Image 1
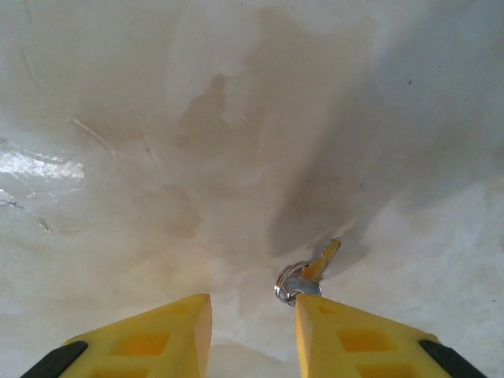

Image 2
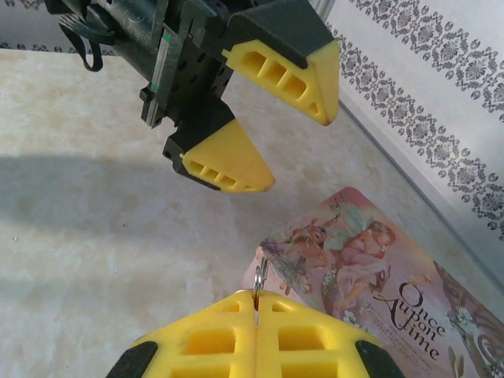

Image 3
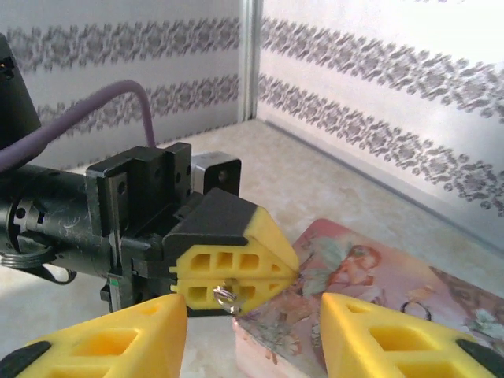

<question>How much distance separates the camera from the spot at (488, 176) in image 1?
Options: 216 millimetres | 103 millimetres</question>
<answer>103 millimetres</answer>
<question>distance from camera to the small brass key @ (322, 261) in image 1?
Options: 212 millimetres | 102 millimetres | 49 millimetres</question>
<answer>102 millimetres</answer>
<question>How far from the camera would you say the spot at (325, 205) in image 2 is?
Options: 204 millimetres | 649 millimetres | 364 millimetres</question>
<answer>364 millimetres</answer>
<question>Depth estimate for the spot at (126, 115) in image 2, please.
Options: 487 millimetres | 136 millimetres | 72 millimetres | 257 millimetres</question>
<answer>487 millimetres</answer>
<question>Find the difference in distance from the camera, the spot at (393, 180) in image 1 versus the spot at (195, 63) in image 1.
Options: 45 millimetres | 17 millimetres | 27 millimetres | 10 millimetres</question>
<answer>27 millimetres</answer>
